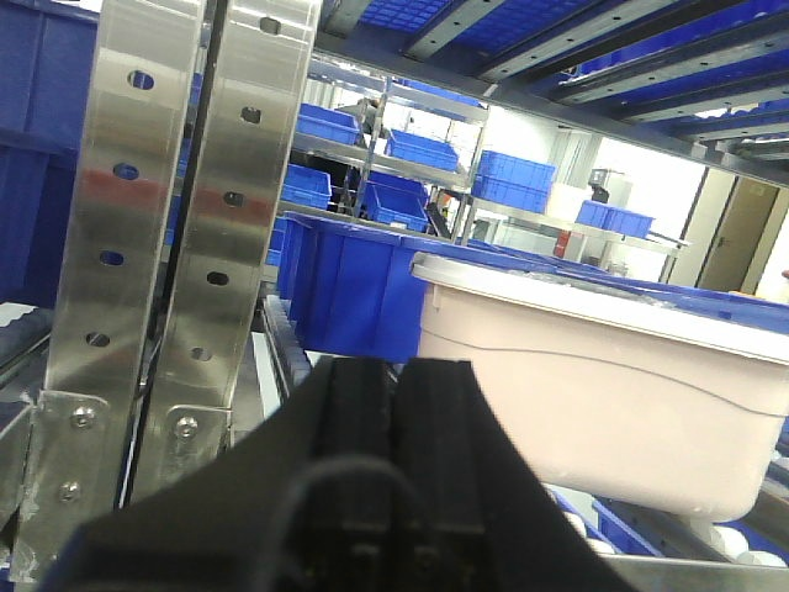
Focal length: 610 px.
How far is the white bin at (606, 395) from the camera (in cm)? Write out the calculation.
True size ≈ 27.1 cm
Opposite edges: (418, 354), (777, 434)
Apparent size = √((777 - 418)² + (434 - 354)²) = 368 px
Distance = focal length · true size / apparent size = 610 · 27.1 / 368 = 44.9 cm
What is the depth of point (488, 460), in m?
0.087
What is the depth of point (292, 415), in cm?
9.5
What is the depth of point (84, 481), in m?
0.386
